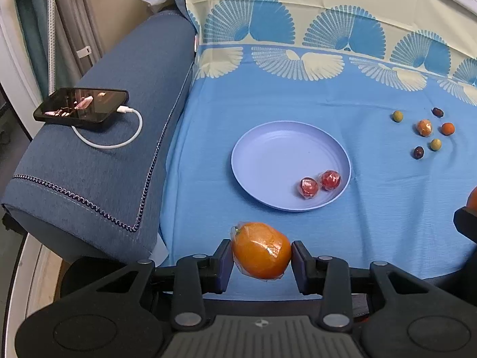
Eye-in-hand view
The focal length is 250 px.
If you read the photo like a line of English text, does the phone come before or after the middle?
before
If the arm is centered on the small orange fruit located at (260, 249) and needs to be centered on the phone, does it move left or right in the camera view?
left
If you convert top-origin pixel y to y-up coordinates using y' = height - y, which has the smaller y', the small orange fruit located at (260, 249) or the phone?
the small orange fruit
